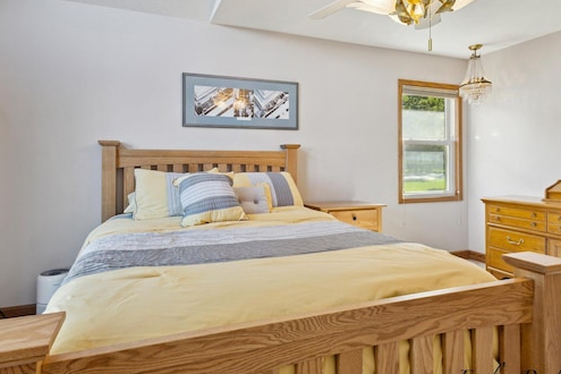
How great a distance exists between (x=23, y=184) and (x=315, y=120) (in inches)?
98.0

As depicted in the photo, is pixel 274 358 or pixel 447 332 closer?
pixel 274 358

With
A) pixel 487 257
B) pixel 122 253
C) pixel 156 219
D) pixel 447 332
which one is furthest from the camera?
pixel 487 257

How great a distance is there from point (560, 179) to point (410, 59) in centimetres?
183

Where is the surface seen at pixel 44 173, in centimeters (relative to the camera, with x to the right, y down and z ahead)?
(-175, -10, 258)

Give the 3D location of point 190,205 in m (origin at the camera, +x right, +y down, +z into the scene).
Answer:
(-0.55, 0.11, 2.16)

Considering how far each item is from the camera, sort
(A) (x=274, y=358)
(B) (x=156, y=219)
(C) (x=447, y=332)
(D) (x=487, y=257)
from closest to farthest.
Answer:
(A) (x=274, y=358) < (C) (x=447, y=332) < (B) (x=156, y=219) < (D) (x=487, y=257)

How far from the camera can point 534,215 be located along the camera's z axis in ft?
10.4

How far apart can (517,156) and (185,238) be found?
3582mm

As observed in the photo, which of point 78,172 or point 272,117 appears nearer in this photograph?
point 78,172

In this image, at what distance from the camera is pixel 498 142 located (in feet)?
12.9

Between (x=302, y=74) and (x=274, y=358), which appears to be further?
(x=302, y=74)

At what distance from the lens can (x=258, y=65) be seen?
3.19 meters

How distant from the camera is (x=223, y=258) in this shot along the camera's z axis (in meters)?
1.38

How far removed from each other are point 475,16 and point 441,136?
1615mm

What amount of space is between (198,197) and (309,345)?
144 cm

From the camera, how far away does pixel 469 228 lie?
429cm

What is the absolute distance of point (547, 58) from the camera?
134 inches

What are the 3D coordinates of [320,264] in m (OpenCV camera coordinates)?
(0.14, 0.27, 1.28)

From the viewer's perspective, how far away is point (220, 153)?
119 inches

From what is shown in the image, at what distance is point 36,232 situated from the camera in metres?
2.58

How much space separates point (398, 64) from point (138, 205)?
3.03 meters

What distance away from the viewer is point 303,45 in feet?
11.0
